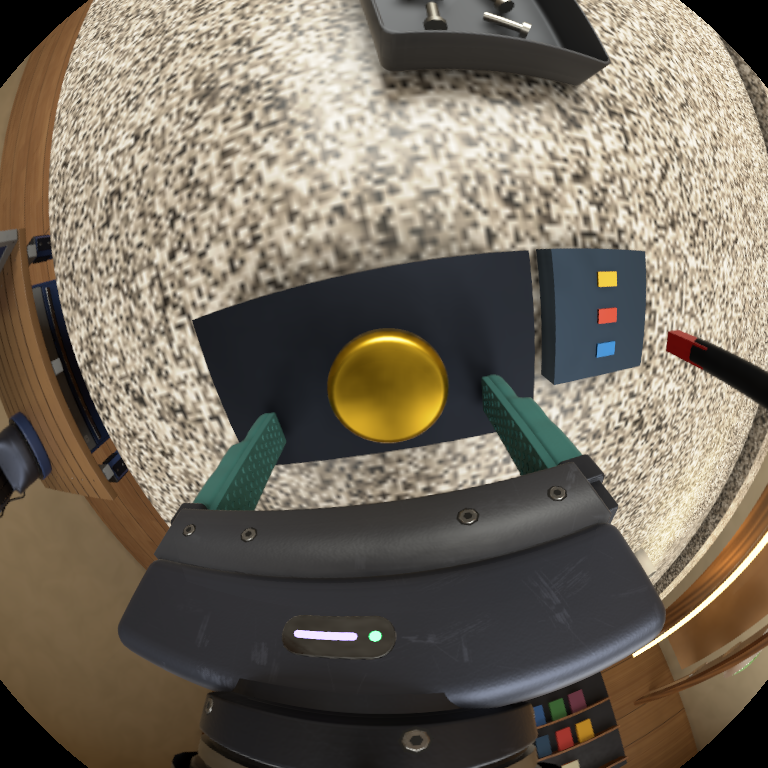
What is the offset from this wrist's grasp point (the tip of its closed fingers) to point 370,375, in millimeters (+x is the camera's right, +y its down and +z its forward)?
(-2, -18, -35)

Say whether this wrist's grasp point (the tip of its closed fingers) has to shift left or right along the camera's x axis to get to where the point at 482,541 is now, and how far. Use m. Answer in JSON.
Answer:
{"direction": "right", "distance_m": 0.022}

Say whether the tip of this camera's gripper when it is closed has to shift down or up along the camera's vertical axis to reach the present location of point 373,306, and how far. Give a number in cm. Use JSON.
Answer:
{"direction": "up", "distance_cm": 5.1}

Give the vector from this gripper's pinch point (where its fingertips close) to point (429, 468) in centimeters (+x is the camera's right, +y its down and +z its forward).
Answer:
(4.4, 6.1, 10.0)

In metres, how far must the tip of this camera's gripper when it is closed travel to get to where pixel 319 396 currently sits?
0.03

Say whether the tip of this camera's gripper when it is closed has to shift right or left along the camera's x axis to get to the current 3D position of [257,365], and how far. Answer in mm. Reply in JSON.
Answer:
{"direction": "left", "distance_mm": 64}

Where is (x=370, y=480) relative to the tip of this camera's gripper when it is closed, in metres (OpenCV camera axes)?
(-0.009, 0.074, 0.106)

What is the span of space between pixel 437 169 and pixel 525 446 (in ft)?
0.58

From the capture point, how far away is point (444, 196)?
0.541 ft

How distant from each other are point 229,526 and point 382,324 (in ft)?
0.35

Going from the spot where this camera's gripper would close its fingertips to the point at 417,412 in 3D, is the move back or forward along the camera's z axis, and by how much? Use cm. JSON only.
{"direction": "back", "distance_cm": 2.9}

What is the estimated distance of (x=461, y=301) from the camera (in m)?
0.13

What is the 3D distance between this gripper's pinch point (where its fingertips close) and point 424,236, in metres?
0.12

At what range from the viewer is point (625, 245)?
168 millimetres

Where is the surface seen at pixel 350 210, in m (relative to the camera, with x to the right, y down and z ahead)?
(-0.022, -0.115, 0.169)

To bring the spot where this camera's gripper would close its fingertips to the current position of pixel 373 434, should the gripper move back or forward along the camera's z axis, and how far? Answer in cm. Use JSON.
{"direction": "back", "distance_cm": 2.4}

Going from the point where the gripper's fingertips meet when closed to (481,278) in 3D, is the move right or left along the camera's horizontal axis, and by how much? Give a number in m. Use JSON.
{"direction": "right", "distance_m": 0.050}

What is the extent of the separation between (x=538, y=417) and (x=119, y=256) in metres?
0.33

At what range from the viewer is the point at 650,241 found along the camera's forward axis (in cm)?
16.3

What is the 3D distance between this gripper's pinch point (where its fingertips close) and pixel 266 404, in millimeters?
63
